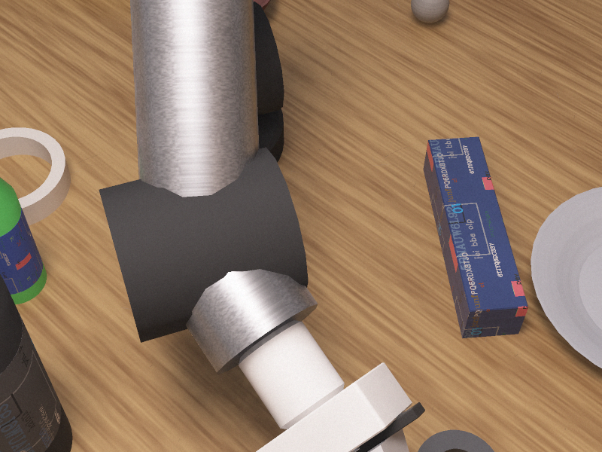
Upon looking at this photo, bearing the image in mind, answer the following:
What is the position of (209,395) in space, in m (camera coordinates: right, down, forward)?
(-0.069, 0.128, 0.678)

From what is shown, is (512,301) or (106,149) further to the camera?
(106,149)

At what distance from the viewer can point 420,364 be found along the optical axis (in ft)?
2.275

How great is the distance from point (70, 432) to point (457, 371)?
293mm

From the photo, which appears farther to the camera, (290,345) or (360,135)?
(360,135)

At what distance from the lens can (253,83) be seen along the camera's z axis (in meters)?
0.527

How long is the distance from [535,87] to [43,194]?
479 millimetres

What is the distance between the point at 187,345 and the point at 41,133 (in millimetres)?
253

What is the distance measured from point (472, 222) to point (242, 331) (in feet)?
0.970

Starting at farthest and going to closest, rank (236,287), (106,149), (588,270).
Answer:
(106,149)
(588,270)
(236,287)

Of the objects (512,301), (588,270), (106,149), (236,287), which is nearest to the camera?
(236,287)

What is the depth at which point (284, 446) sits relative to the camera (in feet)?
1.642

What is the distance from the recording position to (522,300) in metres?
0.681

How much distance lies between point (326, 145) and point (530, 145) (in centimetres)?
19.0

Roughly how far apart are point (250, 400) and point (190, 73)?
280mm

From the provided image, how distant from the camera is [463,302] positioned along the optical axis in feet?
2.280

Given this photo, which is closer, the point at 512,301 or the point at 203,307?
the point at 203,307

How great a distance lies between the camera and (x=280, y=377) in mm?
502

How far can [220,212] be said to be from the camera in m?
0.499

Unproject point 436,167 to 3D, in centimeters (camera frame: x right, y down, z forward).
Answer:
(11.6, -5.0, 76.4)

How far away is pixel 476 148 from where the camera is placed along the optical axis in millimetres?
777

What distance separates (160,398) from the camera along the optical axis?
67.6 centimetres

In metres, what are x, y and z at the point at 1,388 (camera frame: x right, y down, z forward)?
(-0.177, 0.095, 0.528)
